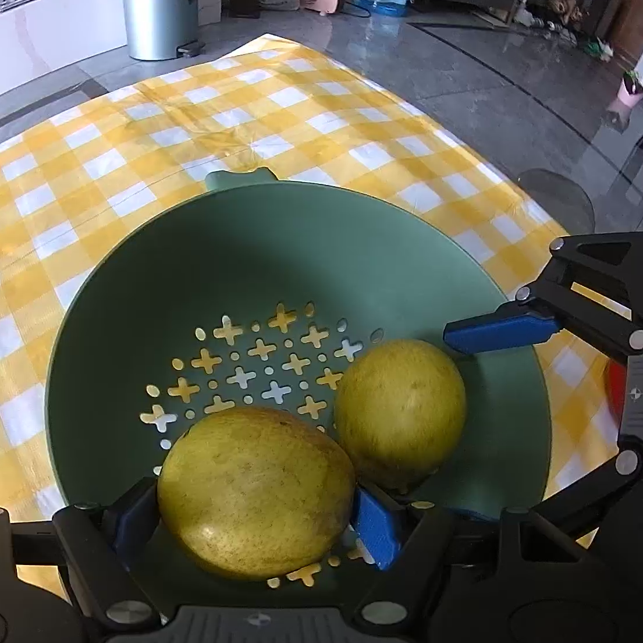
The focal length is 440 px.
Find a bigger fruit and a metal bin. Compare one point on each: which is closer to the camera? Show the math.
Bigger fruit: pixel (256, 494), depth ≈ 11.7 cm
Metal bin: pixel (158, 22), depth ≈ 99.9 cm
Compare the depths: 11.7 < 99.9
Closer to the camera: bigger fruit
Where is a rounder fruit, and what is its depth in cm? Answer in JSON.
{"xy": [398, 406], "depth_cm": 15.4}
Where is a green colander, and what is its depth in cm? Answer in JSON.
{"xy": [117, 320], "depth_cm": 18.5}
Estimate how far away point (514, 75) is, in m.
1.41
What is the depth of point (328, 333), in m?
0.24
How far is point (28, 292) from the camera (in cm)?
25.1
